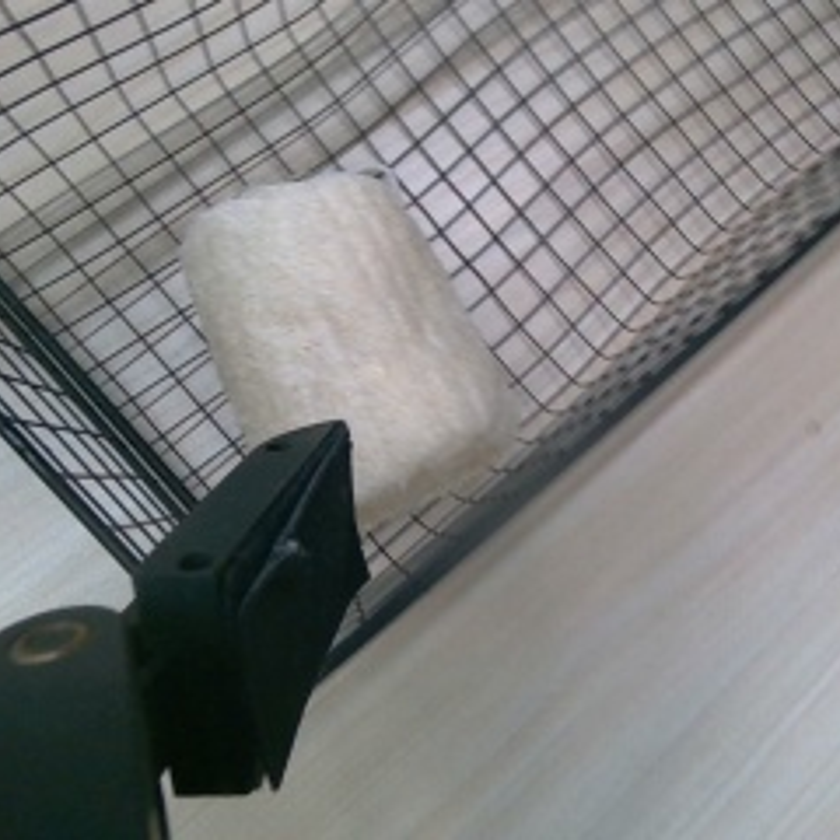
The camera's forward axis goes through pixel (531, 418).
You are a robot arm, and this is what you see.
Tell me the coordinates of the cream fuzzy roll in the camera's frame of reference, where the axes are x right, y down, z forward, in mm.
(-42, -17, 167)
